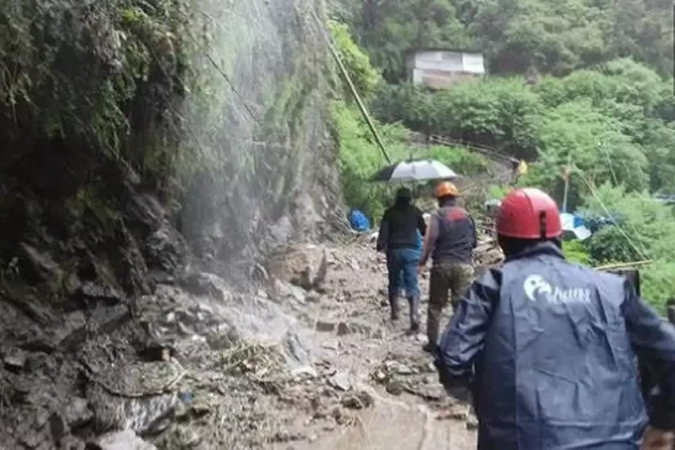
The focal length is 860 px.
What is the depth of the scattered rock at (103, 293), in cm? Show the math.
Edges: (76, 292), (122, 296)
Actual span ≈ 27.6 cm
Span in pixels = √((122 − 76)² + (296 − 292)²) = 46 px
Distance = focal length × actual span / span in pixels = 860 × 27.6 / 46 = 516.0 cm
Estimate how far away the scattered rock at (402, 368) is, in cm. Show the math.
Edges: (386, 362), (417, 372)
Actual span ≈ 19.6 cm
Span in pixels = √((417 − 386)² + (372 − 362)²) = 33 px
Distance = focal length × actual span / span in pixels = 860 × 19.6 / 33 = 510.8 cm
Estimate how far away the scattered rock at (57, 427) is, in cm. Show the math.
Edges: (49, 416), (59, 444)
Actual span ≈ 14.5 cm
Span in pixels = √((59 − 49)² + (444 − 416)²) = 30 px
Distance = focal length × actual span / span in pixels = 860 × 14.5 / 30 = 415.7 cm
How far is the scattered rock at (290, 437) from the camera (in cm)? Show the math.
Edges: (273, 436), (305, 436)
Actual span ≈ 16.8 cm
Span in pixels = 305 − 273 = 32 px
Distance = focal length × actual span / span in pixels = 860 × 16.8 / 32 = 451.5 cm
